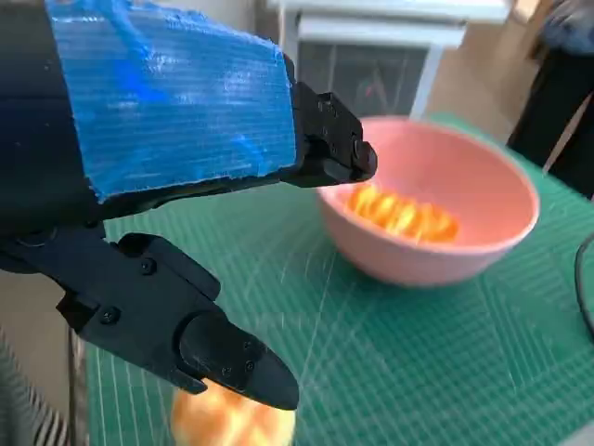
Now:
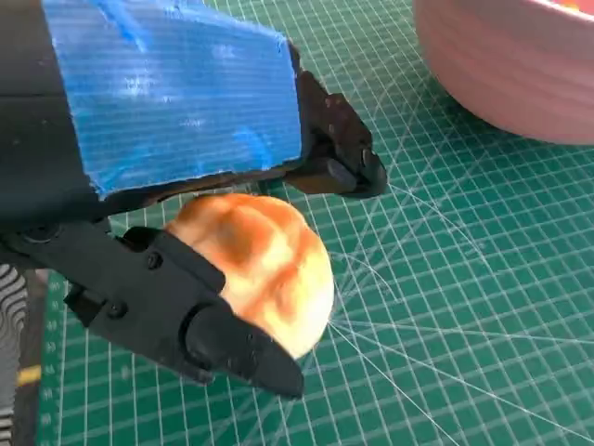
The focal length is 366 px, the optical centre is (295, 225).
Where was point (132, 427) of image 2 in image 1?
out of view
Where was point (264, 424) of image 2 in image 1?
out of view
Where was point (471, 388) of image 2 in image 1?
out of view
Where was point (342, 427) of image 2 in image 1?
out of view
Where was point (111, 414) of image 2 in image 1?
out of view
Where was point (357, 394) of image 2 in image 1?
out of view
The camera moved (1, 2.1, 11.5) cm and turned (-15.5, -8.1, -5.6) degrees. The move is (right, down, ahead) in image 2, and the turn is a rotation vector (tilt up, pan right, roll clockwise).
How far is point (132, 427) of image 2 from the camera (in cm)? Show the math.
In image 1: out of view, so can't triangulate
Depth by eye ≈ 14.0 cm
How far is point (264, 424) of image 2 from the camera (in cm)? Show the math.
In image 1: out of view, so can't triangulate
Depth by eye ≈ 14.1 cm
